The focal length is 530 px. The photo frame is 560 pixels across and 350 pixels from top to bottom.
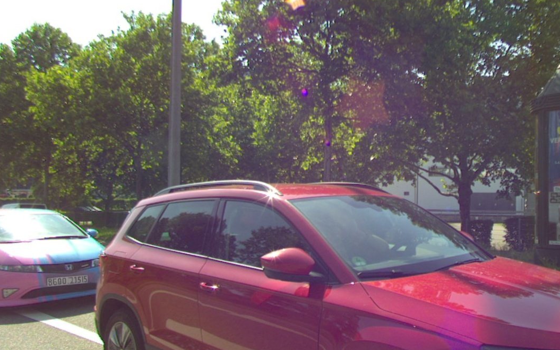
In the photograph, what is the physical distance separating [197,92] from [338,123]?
1055 centimetres

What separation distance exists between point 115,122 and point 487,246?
24736 mm

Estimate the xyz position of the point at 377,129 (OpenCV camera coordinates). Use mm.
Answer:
(4131, -1877, 22013)

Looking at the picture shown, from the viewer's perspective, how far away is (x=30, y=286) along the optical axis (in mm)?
7594

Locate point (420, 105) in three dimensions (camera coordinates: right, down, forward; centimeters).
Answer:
(492, -234, 1801)

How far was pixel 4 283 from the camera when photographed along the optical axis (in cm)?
755

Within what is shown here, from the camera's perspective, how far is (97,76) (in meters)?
28.3

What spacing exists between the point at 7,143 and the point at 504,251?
39733 mm

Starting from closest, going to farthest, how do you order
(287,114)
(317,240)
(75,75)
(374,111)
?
(317,240)
(374,111)
(287,114)
(75,75)

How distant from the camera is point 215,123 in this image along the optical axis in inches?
1148

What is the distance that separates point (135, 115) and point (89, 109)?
2866 millimetres

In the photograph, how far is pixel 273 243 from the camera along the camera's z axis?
14.3 feet

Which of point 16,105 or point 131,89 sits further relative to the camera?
point 16,105

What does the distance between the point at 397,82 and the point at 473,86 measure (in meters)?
3.71

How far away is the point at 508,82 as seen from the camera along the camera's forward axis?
21.8m

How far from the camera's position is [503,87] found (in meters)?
20.5

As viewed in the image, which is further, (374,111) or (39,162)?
(39,162)

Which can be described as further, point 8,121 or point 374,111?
point 8,121

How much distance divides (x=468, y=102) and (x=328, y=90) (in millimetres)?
5142

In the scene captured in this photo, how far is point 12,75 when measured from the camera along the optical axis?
42.0 meters

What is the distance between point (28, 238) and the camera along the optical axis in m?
9.72

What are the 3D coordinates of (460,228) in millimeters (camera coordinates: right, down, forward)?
(1263, 365, 3560)

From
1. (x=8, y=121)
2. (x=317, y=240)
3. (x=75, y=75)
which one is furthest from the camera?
(x=8, y=121)
